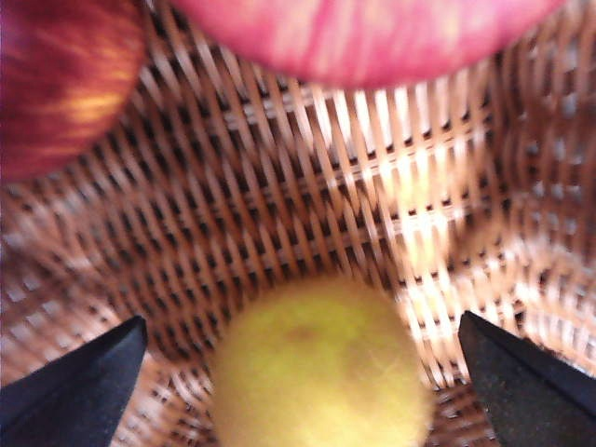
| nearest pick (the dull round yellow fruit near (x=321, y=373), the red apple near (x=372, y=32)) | red apple |
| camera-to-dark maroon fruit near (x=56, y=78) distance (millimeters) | 68 |
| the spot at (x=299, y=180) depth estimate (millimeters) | 124 |
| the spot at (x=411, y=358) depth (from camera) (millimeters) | 107 |
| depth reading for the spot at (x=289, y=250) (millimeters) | 135 |
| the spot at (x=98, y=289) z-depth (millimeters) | 141 |
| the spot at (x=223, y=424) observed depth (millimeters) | 107 |
